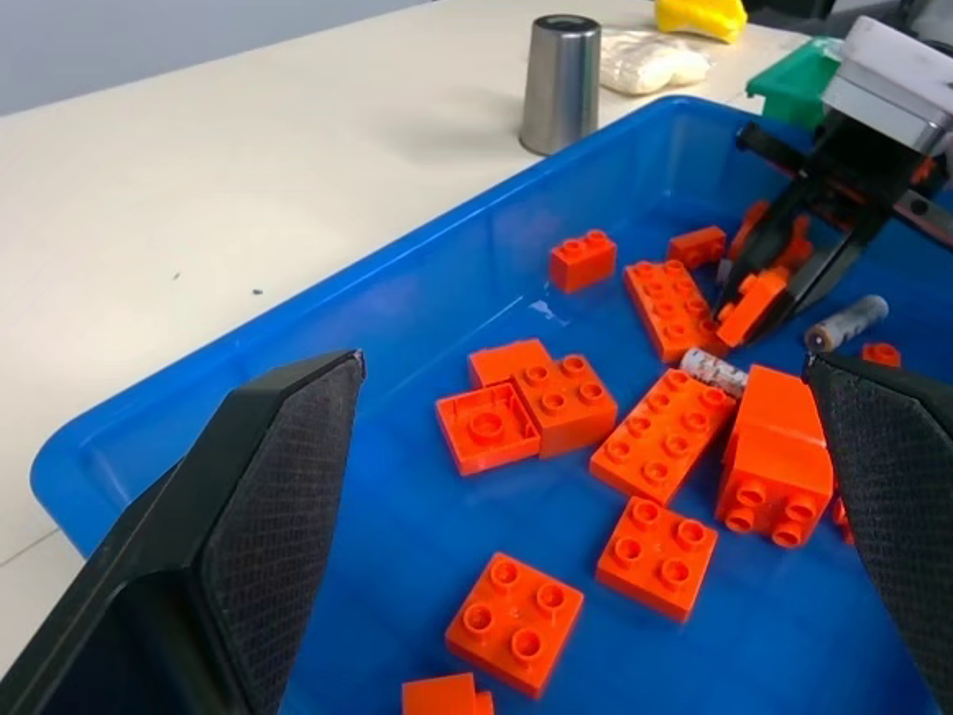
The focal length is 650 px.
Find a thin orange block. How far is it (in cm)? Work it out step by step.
Position in the image: (582, 262)
Opposite edges: (549, 275), (615, 247)
Size in the image = sqrt((615 - 549)**2 + (275 - 247)**2) = 72 px
Real size ~ 3.5 cm
Depth = focal length * real size / size in the image = 650 * 3.5 / 72 = 31.6 cm
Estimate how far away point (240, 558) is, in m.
0.06
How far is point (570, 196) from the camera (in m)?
0.32
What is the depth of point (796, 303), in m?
0.28
